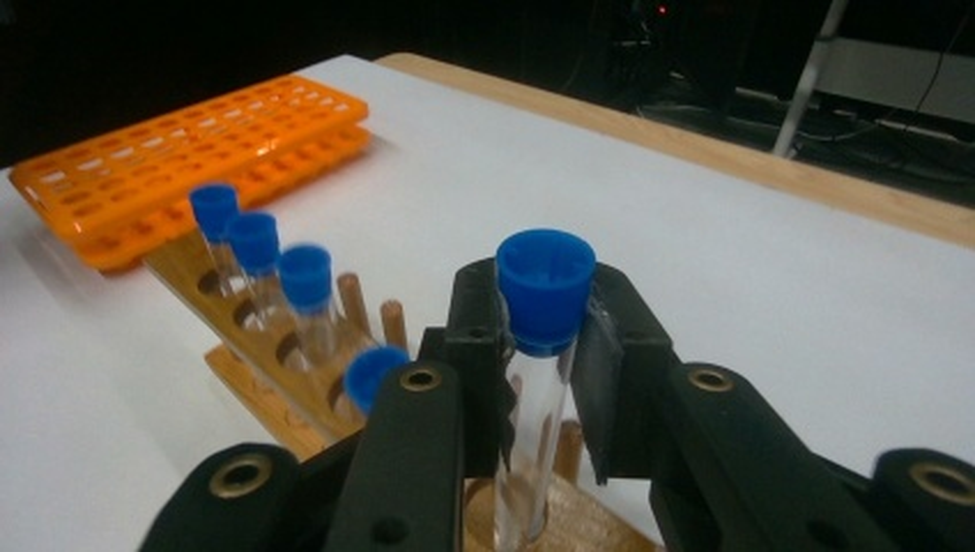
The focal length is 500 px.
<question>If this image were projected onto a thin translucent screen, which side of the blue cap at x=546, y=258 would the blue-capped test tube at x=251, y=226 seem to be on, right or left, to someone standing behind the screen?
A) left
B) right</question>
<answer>B)</answer>
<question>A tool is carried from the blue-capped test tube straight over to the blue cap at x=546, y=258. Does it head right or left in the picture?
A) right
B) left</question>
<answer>A)</answer>
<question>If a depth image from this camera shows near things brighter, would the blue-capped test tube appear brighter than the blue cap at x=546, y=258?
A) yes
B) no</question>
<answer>B)</answer>
